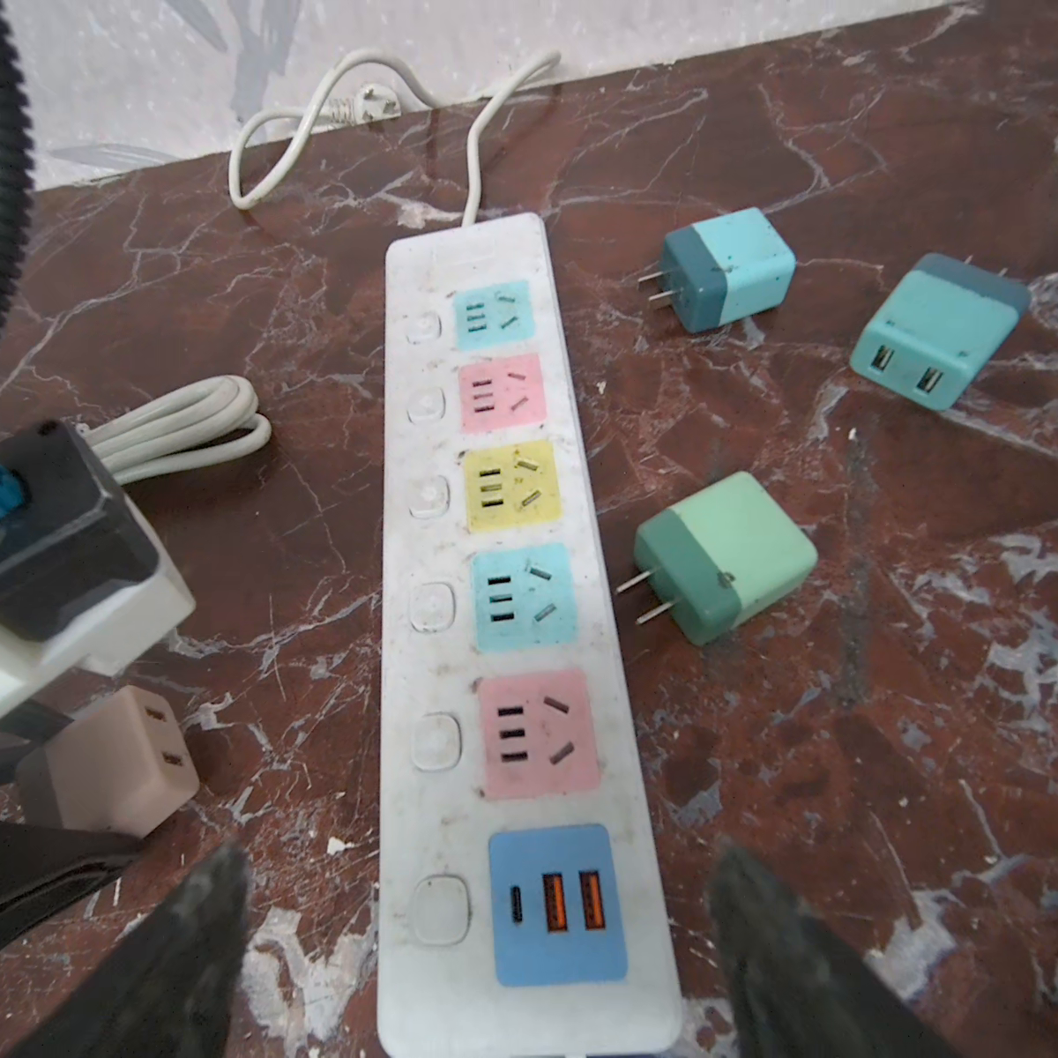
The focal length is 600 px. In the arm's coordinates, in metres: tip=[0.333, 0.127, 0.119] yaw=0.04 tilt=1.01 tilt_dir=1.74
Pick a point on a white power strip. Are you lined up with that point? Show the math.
White power strip: pixel (525, 960)
Spot straight below the gripper: (526, 885)
Gap right in the image ≈ -0.001 m
Gap up in the image ≈ -0.016 m
Image right, in the arm's axes = (cos(yaw), sin(yaw)) = (cos(0.04), sin(0.04)) = (0.999, 0.040)
Image up, in the arm's axes = (-sin(yaw), cos(yaw)) = (-0.040, 0.999)
Move = gap right × image right + gap up × image up = -0.001 × (0.999, 0.040) + (-0.016) × (-0.040, 0.999) = (0.000, -0.016) m
New position = tip + move = (0.333, 0.127) + (0.000, -0.016) = (0.333, 0.111) m
Length of the move = √(0.000² + (-0.016)²) = 0.016 m
Lined up (within 0.02 m)? 0.016 < 0.02, so yes
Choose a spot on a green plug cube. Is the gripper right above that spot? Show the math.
Green plug cube: pixel (726, 553)
Spot straight below the gripper: (526, 885)
Gap right in the image ≈ 0.072 m
Gap up in the image ≈ 0.090 m
Image right, in the arm's axes = (cos(yaw), sin(yaw)) = (cos(0.04), sin(0.04)) = (0.999, 0.040)
Image up, in the arm's axes = (-sin(yaw), cos(yaw)) = (-0.040, 0.999)
Move = gap right × image right + gap up × image up = 0.072 × (0.999, 0.040) + 0.090 × (-0.040, 0.999) = (0.068, 0.093) m
New position = tip + move = (0.333, 0.127) + (0.068, 0.093) = (0.401, 0.220) m
Length of the move = √(0.068² + 0.093²) = 0.115 m
Lined up (within 0.02 m)? 0.115 ≥ 0.02, so no
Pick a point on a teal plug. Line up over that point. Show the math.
Teal plug: pixel (949, 314)
Spot straight below the gripper: (526, 885)
Gap right in the image ≈ 0.171 m
Gap up in the image ≈ 0.176 m
Image right, in the arm's axes = (cos(yaw), sin(yaw)) = (cos(0.04), sin(0.04)) = (0.999, 0.040)
Image up, in the arm's axes = (-sin(yaw), cos(yaw)) = (-0.040, 0.999)
Move = gap right × image right + gap up × image up = 0.171 × (0.999, 0.040) + 0.176 × (-0.040, 0.999) = (0.164, 0.183) m
New position = tip + move = (0.333, 0.127) + (0.164, 0.183) = (0.497, 0.310) m
Length of the move = √(0.164² + 0.183²) = 0.246 m
Already lined up (within 0.02 m)? 0.246 ≥ 0.02, so no
